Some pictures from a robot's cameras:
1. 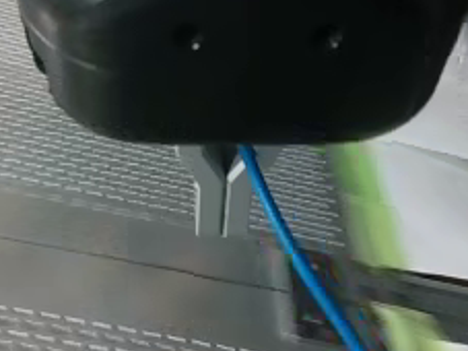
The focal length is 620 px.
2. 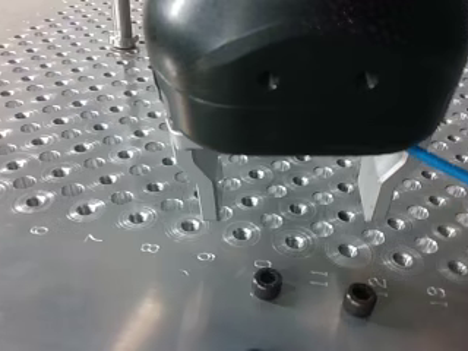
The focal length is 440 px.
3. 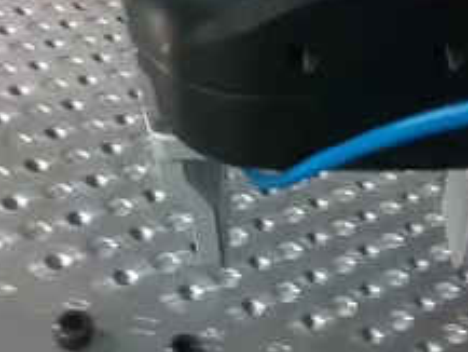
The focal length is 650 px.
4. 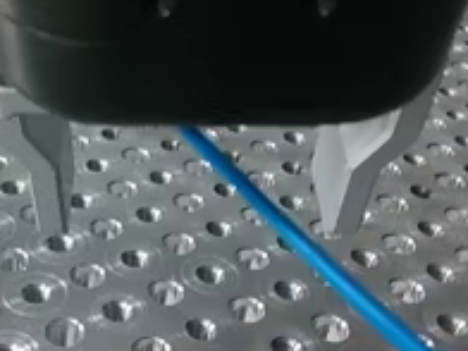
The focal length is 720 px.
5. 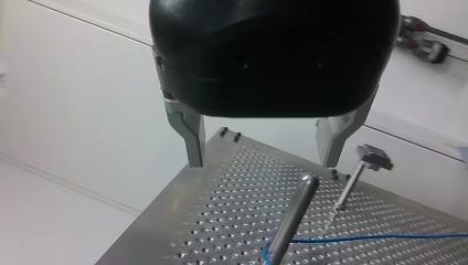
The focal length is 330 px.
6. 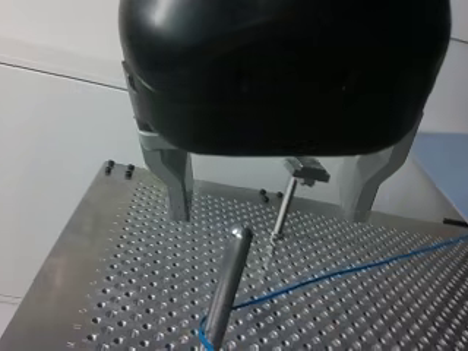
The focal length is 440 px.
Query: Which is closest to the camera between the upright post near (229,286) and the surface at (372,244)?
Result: upright post near (229,286)
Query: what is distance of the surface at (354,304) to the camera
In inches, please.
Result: 18.4
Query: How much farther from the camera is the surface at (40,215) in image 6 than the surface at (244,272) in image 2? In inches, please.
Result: 40.9
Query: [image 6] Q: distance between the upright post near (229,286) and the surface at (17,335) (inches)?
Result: 7.8
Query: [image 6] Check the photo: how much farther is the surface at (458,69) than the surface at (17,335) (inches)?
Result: 38.2
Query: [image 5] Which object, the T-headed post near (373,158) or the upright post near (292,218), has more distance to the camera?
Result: T-headed post
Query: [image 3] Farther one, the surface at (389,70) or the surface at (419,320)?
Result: surface at (419,320)
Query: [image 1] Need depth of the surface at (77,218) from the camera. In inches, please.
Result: 21.6
